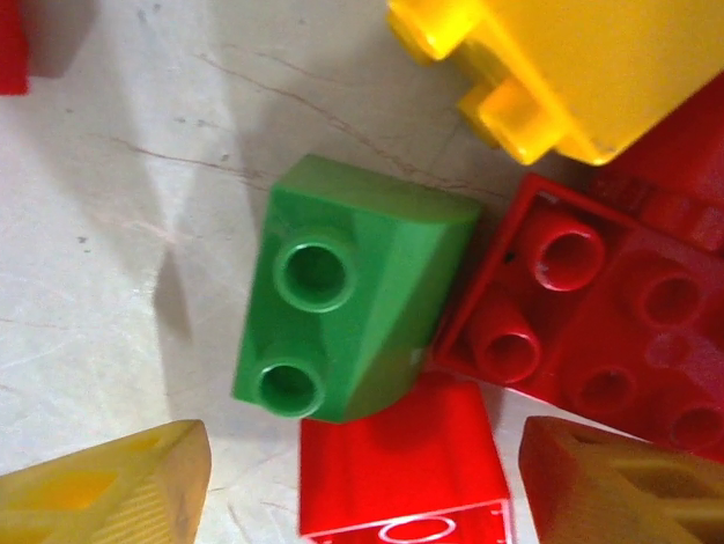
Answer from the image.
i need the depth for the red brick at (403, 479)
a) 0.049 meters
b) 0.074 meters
b)
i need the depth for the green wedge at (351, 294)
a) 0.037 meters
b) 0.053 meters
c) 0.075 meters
b)
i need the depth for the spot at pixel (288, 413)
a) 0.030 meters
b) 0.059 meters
b)
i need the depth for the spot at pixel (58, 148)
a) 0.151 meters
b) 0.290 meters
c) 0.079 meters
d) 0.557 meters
c)
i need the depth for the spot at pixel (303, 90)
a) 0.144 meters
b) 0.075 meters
b)
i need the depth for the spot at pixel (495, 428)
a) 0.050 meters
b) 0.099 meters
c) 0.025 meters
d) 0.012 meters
b)
